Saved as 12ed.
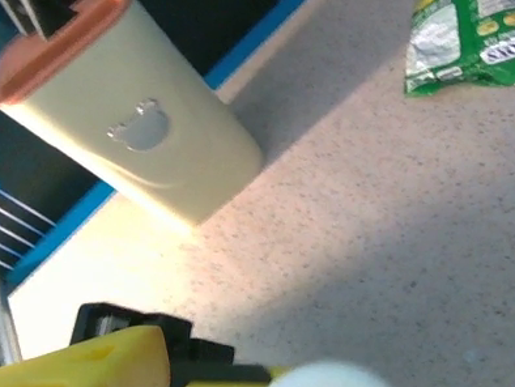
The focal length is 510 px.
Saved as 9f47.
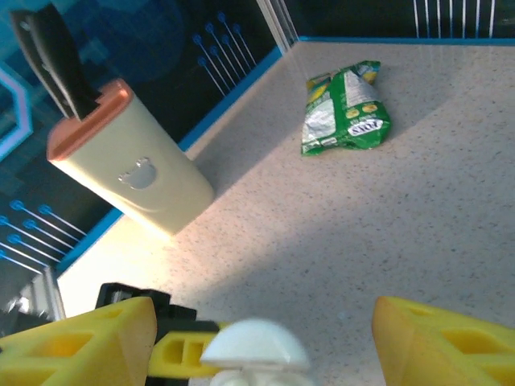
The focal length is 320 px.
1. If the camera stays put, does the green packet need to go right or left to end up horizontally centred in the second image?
left
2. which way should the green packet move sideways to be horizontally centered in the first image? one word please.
left
